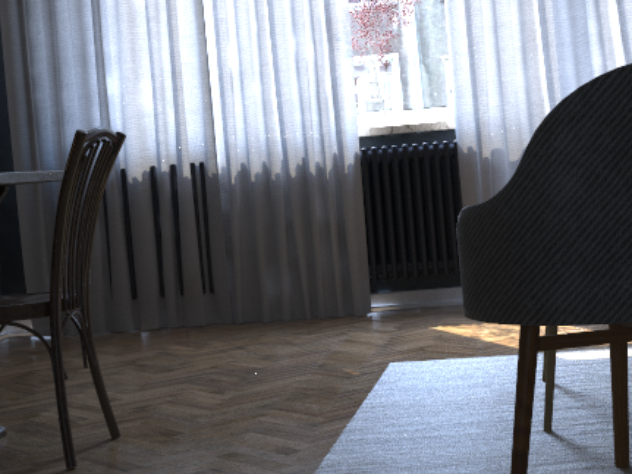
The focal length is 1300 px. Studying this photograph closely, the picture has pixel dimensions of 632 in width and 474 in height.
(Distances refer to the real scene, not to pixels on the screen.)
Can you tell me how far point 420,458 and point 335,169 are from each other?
3.00 metres

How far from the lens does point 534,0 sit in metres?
5.60

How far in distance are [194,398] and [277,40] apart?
2.21 metres

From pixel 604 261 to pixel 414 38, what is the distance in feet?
13.0

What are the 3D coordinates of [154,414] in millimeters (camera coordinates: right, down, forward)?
(-463, 511, 3825)

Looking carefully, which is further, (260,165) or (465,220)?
(260,165)

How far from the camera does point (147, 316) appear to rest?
5.98 meters

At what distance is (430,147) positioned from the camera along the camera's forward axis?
5.79 metres

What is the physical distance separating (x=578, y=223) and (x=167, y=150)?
3.89m

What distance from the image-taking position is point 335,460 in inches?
118

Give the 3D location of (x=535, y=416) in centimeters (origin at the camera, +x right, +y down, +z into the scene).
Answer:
(55, 45, 327)

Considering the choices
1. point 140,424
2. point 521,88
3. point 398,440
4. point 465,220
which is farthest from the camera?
point 521,88

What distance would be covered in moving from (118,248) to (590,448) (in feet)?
11.4

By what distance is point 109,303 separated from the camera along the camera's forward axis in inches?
238

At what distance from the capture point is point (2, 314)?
320cm

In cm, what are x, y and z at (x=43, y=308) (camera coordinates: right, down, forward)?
(-66, 17, 323)

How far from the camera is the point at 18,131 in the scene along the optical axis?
6.04 m

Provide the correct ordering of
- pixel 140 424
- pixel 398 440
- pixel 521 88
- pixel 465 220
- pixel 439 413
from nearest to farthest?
pixel 465 220 < pixel 398 440 < pixel 439 413 < pixel 140 424 < pixel 521 88

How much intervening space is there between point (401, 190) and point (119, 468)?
2.91 m

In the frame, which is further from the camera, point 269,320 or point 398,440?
point 269,320

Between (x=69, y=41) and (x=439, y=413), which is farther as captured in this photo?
(x=69, y=41)

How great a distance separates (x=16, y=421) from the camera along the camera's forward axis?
3922 mm

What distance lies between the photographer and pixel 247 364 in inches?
183
